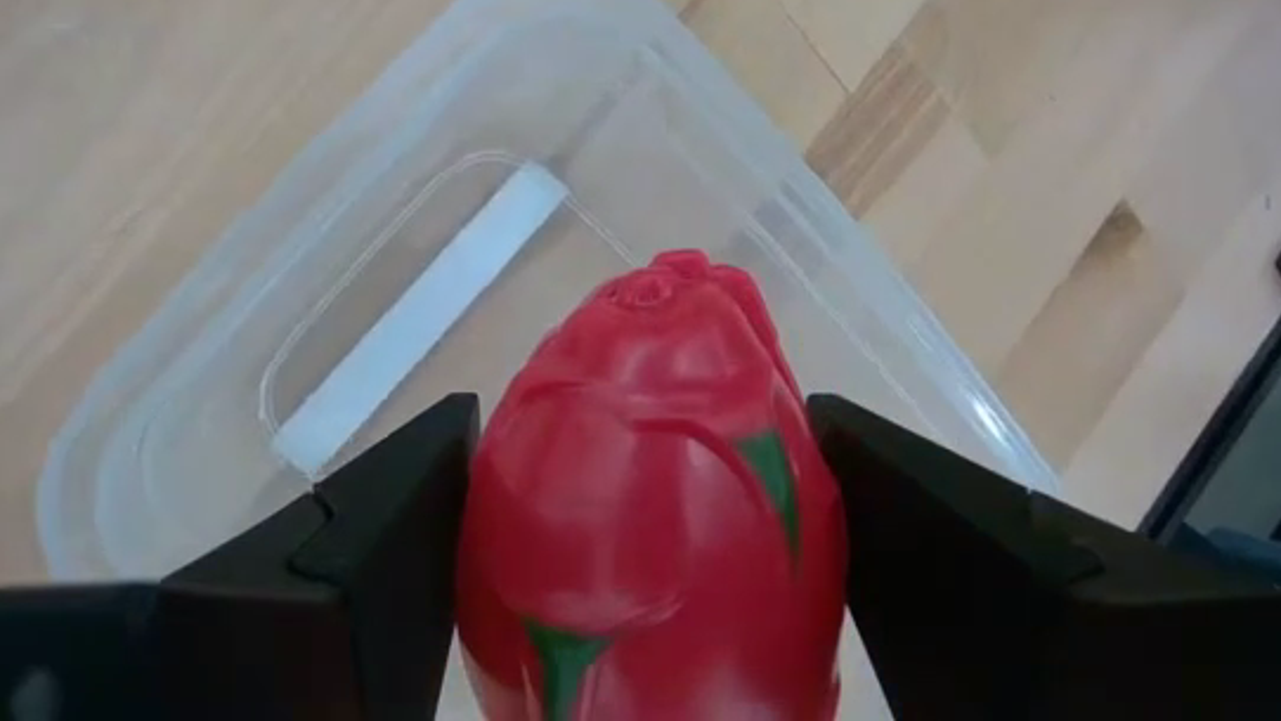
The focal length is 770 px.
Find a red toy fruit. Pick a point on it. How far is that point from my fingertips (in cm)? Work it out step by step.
Where the fingertips would meet: at (653, 436), depth ≈ 11.0 cm
Red toy fruit: at (653, 563), depth ≈ 7.7 cm
Forward = object depth - fingertip depth = 7.7 - 11.0 = -3.3 cm
Right of the fingertips ≈ -0.3 cm
Down from the fingertips ≈ 0.7 cm
Straight-line distance = √(forward² + right² + down²) = √((-3.3)² + (-0.3)² + 0.7²) = 3.4 cm
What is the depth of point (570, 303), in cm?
17.6
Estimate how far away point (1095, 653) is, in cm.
5.5
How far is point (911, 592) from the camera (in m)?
0.079
